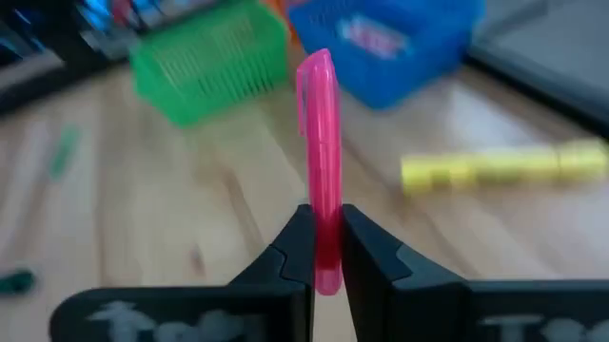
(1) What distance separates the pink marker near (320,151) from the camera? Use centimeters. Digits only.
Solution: 10.2
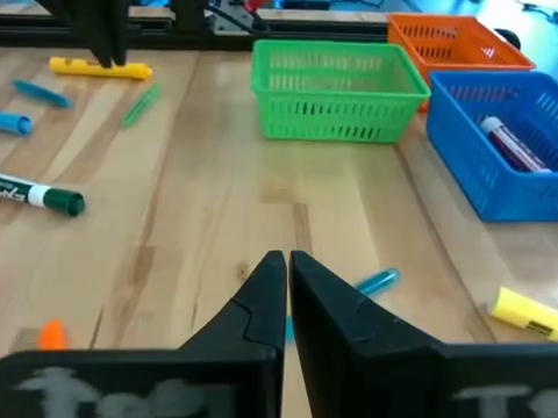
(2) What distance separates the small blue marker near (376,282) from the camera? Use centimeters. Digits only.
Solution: 24.0
